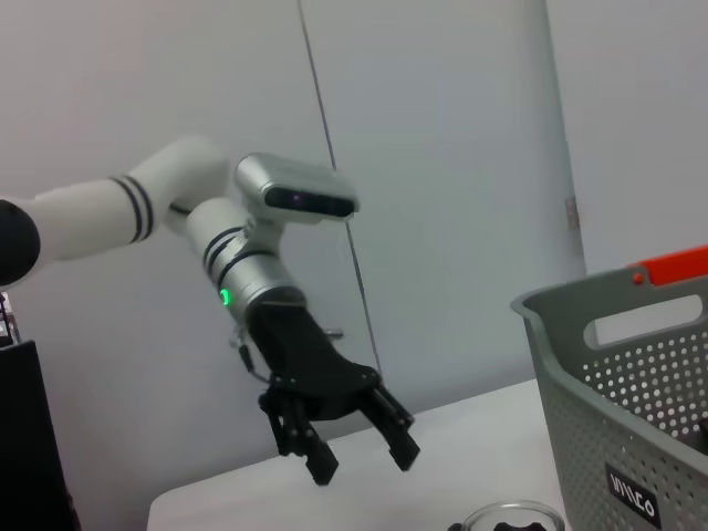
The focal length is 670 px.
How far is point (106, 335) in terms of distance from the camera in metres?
0.803

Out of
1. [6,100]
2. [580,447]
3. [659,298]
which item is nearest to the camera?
[580,447]

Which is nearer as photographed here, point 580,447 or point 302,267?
point 580,447

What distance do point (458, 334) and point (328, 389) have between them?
1.461 ft

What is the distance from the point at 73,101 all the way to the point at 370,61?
0.343 m

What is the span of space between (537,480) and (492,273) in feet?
1.046

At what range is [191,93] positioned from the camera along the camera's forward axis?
2.559ft

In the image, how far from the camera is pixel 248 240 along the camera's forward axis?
1.817ft

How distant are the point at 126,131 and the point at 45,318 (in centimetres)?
23.7

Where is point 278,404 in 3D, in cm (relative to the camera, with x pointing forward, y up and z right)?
(47.7, -9.8, -5.9)

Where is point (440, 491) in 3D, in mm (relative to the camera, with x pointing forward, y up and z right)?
(647, -216, 77)

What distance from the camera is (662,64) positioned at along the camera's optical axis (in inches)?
30.08

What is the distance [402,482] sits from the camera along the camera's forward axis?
0.682 m

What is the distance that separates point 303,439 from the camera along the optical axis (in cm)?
45.9

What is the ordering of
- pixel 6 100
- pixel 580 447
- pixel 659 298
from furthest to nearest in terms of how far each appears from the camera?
pixel 6 100 > pixel 659 298 > pixel 580 447

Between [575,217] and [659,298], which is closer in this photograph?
[659,298]

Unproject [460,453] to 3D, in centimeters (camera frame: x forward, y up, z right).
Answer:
(71.8, -19.8, 10.6)

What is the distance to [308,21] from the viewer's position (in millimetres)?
789

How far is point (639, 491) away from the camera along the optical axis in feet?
1.288

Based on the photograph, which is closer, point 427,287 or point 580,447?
point 580,447

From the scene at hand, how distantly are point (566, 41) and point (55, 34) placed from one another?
58.7 cm

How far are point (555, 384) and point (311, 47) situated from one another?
508mm

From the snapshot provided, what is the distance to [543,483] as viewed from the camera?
24.54 inches
